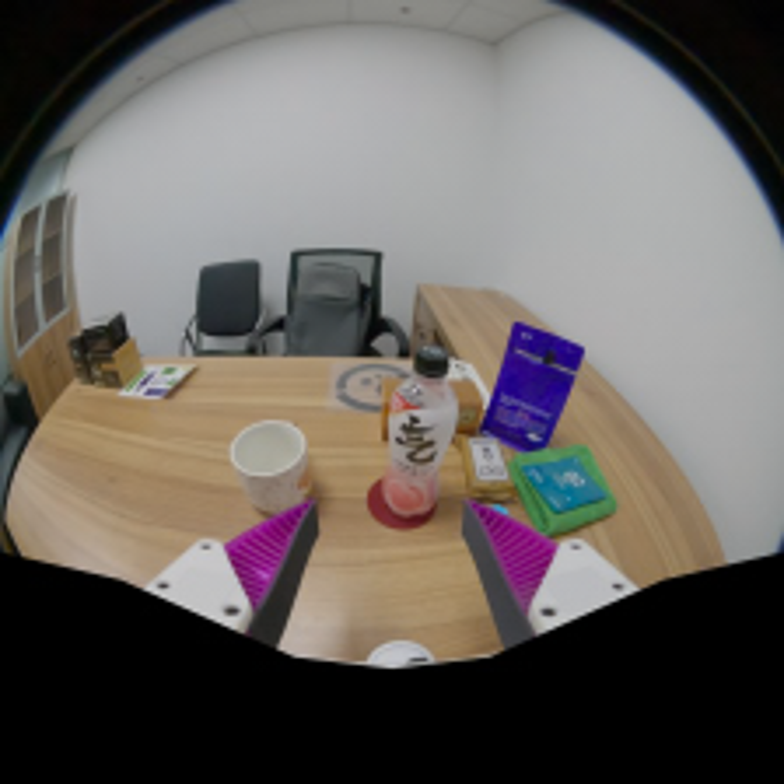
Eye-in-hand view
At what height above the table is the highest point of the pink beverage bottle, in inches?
8.3 inches
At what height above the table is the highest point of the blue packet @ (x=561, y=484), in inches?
1.4 inches
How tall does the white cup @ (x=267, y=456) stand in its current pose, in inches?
3.5 inches
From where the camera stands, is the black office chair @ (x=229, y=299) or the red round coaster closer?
the red round coaster
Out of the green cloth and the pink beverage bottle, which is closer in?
the pink beverage bottle
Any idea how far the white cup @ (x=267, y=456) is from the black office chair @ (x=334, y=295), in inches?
36.6 inches
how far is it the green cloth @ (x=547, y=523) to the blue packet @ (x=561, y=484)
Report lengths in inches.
2.7 inches
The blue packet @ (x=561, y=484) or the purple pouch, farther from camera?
the purple pouch
